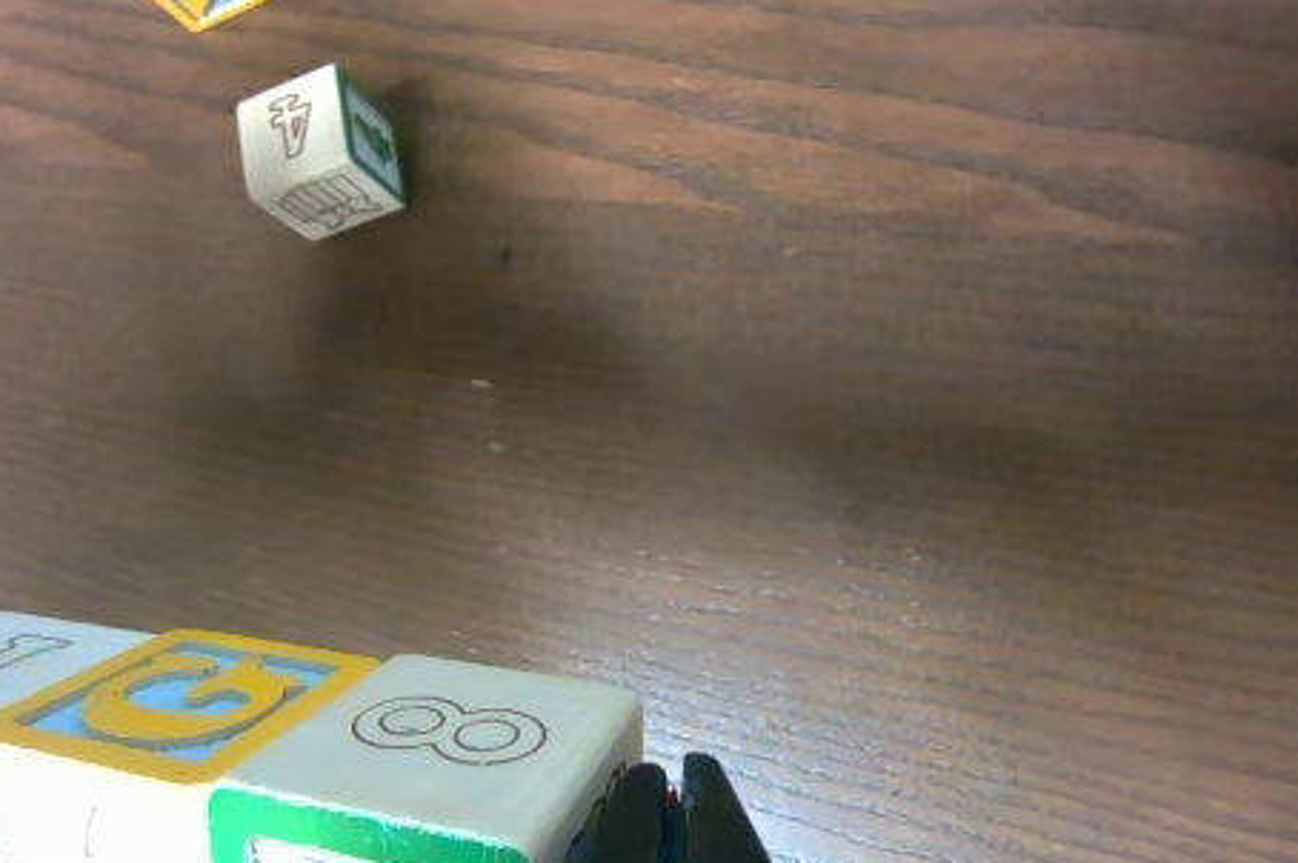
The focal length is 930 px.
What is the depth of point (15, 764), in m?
0.087
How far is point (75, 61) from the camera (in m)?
0.298
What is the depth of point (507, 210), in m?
0.248
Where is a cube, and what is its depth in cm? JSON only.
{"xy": [321, 155], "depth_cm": 22.9}
